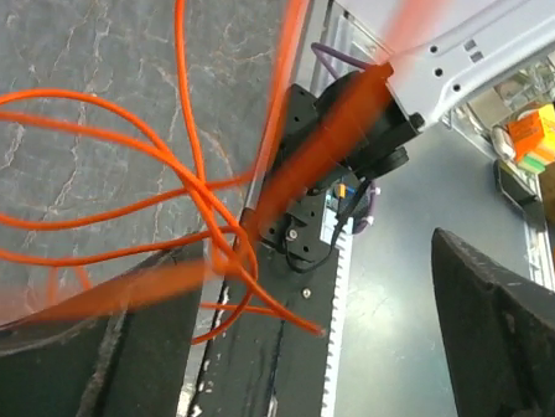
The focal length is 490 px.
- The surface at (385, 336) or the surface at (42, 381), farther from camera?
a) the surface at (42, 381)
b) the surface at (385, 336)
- b)
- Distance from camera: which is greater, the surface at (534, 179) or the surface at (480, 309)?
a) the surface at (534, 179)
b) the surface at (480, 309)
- a)
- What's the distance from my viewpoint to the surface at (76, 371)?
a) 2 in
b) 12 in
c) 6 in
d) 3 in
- d)
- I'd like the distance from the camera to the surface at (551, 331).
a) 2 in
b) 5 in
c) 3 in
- c)
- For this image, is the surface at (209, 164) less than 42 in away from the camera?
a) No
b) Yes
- b)
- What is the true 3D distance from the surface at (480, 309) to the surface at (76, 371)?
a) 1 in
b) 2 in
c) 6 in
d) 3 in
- d)
